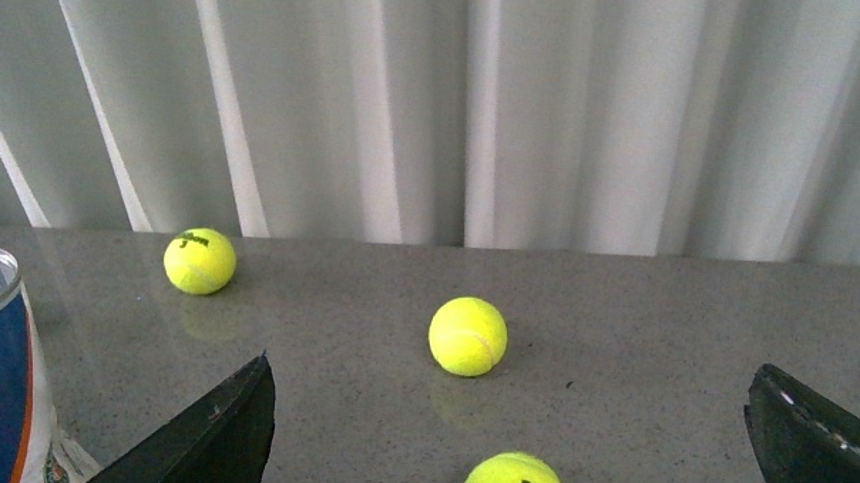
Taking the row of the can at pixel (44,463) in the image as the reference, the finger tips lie above it.
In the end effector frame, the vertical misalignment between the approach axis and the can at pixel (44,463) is 130 mm down.
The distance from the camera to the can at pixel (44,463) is 240 mm.
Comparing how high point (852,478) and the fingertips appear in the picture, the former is lower.
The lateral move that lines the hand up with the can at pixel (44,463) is 184 mm to the left.
